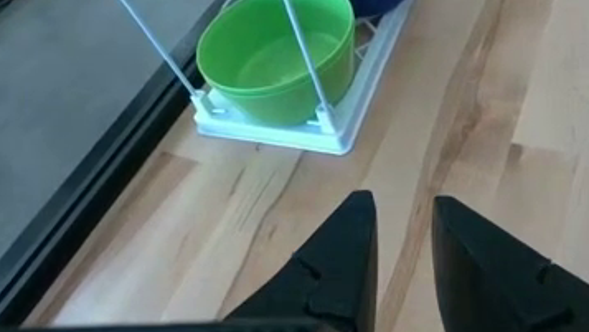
How much reach is still needed along the approach axis to get level with the rack at pixel 327,134?
1: 17 centimeters
2: 26 centimeters
2
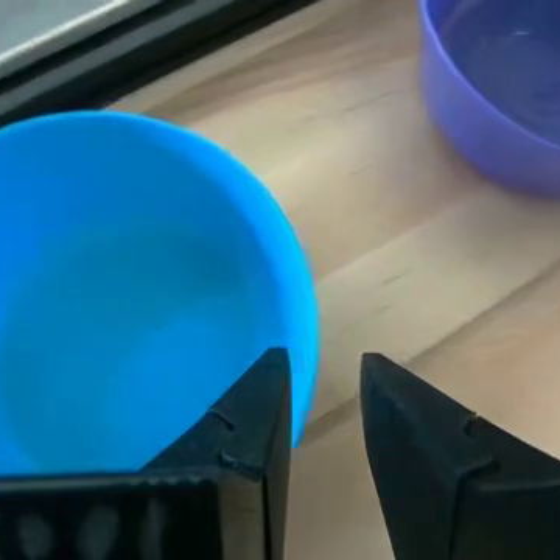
How much reach is still needed along the approach axis to get level with the blue bowl at pixel 78,279?
1: 19 centimeters
2: 6 centimeters
3: 9 centimeters
4: 13 centimeters
2
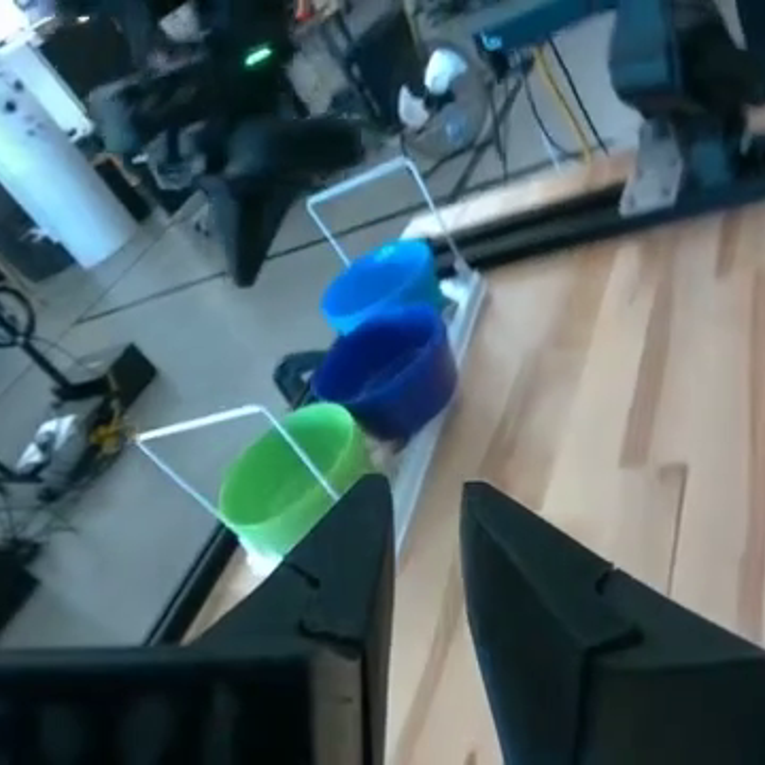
How much reach is still needed along the approach axis to get level with the blue bowl at pixel 415,375?
1: 11 centimeters
2: 21 centimeters
3: 6 centimeters
4: 40 centimeters
4
